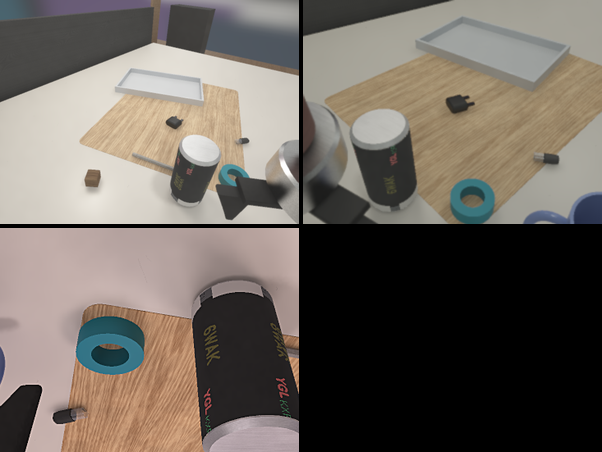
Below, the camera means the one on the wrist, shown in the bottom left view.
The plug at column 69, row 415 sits four hundred thirty-six millimetres from the camera.
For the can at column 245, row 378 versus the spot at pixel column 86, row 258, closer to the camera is the can at column 245, row 378.
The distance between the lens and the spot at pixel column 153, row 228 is two hundred sixty-three millimetres.
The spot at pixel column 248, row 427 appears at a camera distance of two hundred twenty millimetres.
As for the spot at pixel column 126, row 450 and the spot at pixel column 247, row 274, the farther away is the spot at pixel column 126, row 450.
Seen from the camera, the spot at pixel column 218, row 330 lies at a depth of two hundred sixty-seven millimetres.
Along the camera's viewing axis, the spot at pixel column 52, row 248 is two hundred seventy-eight millimetres out.
